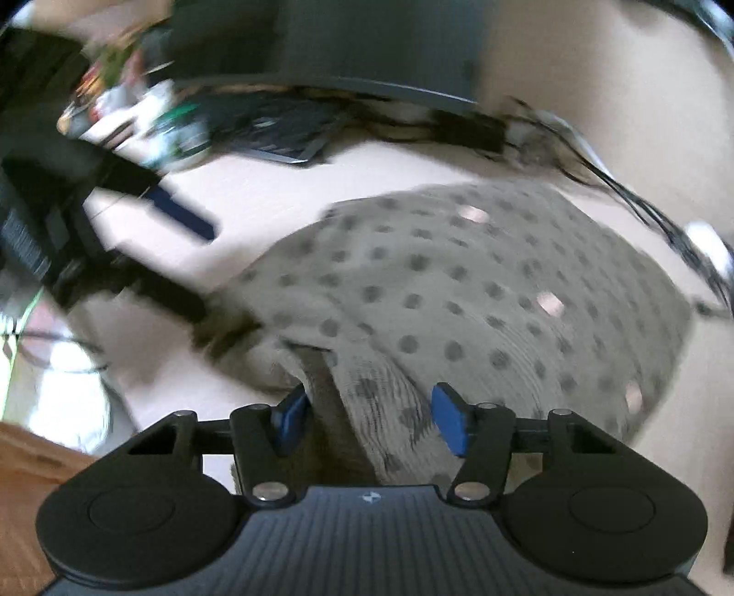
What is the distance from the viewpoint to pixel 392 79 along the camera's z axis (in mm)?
292

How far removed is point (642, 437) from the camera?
0.540 feet

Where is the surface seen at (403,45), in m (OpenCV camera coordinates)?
(0.033, -0.252, 0.263)

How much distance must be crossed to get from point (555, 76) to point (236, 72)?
0.471m

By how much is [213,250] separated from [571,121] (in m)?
0.466

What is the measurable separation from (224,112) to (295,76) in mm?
172

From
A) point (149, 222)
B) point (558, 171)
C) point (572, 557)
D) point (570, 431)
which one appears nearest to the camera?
point (572, 557)

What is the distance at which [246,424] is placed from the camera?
81 mm

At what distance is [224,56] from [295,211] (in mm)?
366

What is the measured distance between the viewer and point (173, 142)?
1.230ft

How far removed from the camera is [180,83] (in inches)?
20.73

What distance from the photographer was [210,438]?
80 millimetres

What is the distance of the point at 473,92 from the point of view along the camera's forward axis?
0.253 m

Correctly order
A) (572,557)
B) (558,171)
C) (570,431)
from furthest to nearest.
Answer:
(558,171), (570,431), (572,557)

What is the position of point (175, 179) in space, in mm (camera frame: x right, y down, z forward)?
(-270, -171, 396)

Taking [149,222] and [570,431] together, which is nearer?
[570,431]

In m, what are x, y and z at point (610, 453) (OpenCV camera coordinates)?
(0.057, 0.036, 0.060)

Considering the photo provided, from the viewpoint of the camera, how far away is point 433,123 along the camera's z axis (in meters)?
0.443

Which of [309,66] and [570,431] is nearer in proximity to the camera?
[570,431]

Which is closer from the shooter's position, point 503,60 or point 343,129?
point 503,60

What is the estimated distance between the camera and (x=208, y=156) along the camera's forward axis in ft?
1.419

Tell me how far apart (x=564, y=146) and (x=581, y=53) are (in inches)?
5.55

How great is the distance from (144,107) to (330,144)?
1.782 feet
